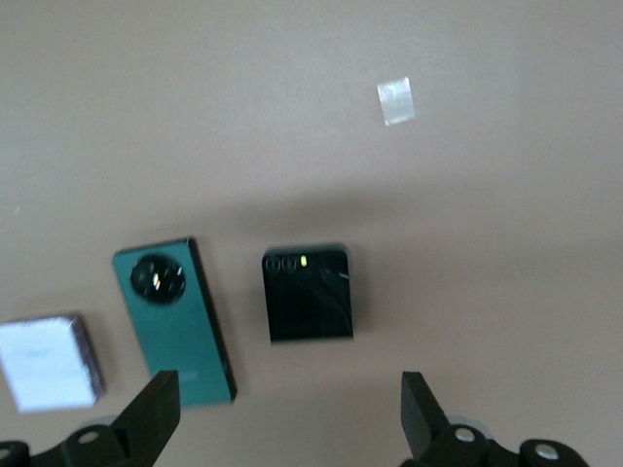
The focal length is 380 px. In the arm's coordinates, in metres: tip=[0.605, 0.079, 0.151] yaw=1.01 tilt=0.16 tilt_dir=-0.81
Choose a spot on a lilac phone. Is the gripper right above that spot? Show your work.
Lilac phone: pixel (50, 362)
Spot straight below the gripper: (308, 270)
Error right in the image: about -0.235 m
Error up in the image: about -0.086 m
Image right, in the arm's axes = (cos(yaw), sin(yaw)) = (cos(1.01), sin(1.01)) = (0.532, 0.847)
Image up, in the arm's axes = (-sin(yaw), cos(yaw)) = (-0.847, 0.532)
Move = error right * image right + error up * image up = -0.235 * (0.532, 0.847) + (-0.086) * (-0.847, 0.532) = (-0.052, -0.245) m
Goal = tip + move = (0.605, 0.079) + (-0.052, -0.245) = (0.553, -0.166) m
Distance to move = sqrt((-0.052)^2 + (-0.245)^2) = 0.250 m
Lined up (within 0.02 m)? 0.250 >= 0.02, so no
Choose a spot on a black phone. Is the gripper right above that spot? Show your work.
Black phone: pixel (307, 293)
Spot straight below the gripper: (308, 270)
Error right in the image: about -0.003 m
Error up in the image: about -0.020 m
Image right, in the arm's axes = (cos(yaw), sin(yaw)) = (cos(1.01), sin(1.01)) = (0.532, 0.847)
Image up, in the arm's axes = (-sin(yaw), cos(yaw)) = (-0.847, 0.532)
Move = error right * image right + error up * image up = -0.003 * (0.532, 0.847) + (-0.020) * (-0.847, 0.532) = (0.015, -0.013) m
Goal = tip + move = (0.605, 0.079) + (0.015, -0.013) = (0.620, 0.066) m
Distance to move = sqrt(0.015^2 + (-0.013)^2) = 0.01985 m
Lined up (within 0.02 m)? 0.01985 < 0.02, so yes
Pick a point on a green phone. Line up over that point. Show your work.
Green phone: pixel (183, 331)
Spot straight below the gripper: (308, 270)
Error right in the image: about -0.112 m
Error up in the image: about -0.057 m
Image right, in the arm's axes = (cos(yaw), sin(yaw)) = (cos(1.01), sin(1.01)) = (0.532, 0.847)
Image up, in the arm's axes = (-sin(yaw), cos(yaw)) = (-0.847, 0.532)
Move = error right * image right + error up * image up = -0.112 * (0.532, 0.847) + (-0.057) * (-0.847, 0.532) = (-0.011, -0.125) m
Goal = tip + move = (0.605, 0.079) + (-0.011, -0.125) = (0.594, -0.046) m
Distance to move = sqrt((-0.011)^2 + (-0.125)^2) = 0.125 m
Lined up before moving (within 0.02 m)? 0.125 >= 0.02, so no
